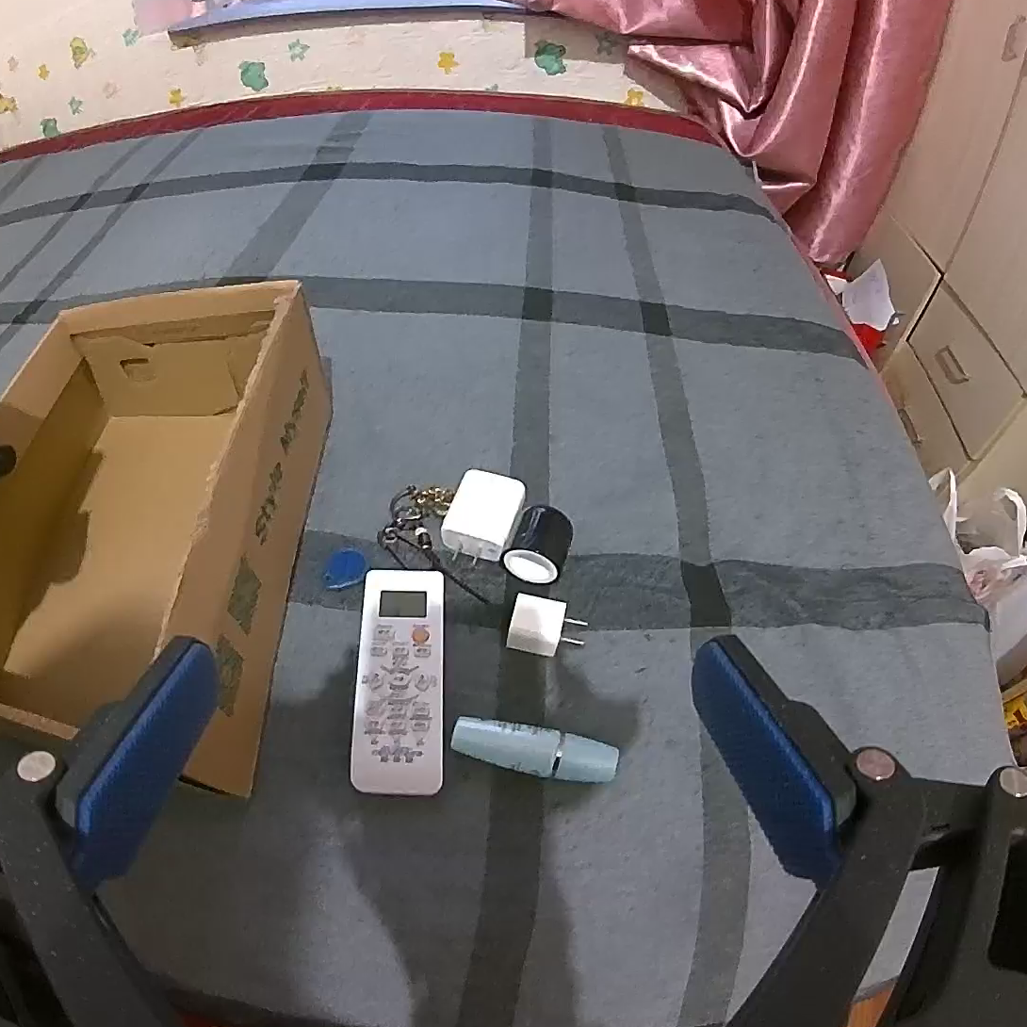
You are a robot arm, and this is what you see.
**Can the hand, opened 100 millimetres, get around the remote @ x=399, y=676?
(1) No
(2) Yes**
(2) Yes

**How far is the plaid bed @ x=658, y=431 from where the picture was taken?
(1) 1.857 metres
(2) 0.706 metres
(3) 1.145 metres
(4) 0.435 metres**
(4) 0.435 metres

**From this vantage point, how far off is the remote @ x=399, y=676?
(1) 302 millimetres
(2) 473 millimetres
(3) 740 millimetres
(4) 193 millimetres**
(1) 302 millimetres

